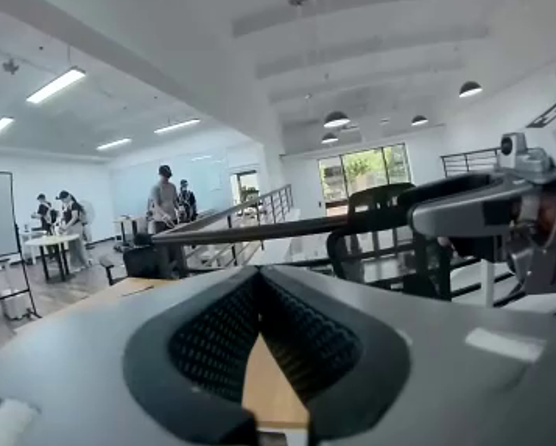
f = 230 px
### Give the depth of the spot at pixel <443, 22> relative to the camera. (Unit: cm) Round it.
The z-distance from the camera to the spot at pixel <443, 22> is 318 centimetres.

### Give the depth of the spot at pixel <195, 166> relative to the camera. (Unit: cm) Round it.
The z-distance from the camera to the spot at pixel <195, 166> is 612 centimetres.

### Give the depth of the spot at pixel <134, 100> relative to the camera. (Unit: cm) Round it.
The z-distance from the camera to the spot at pixel <134, 100> is 467 centimetres.

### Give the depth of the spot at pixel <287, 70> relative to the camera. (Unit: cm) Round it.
The z-distance from the camera to the spot at pixel <287, 70> is 435 centimetres.

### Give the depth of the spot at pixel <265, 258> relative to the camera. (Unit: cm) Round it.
The z-distance from the camera to the spot at pixel <265, 258> is 390 centimetres.

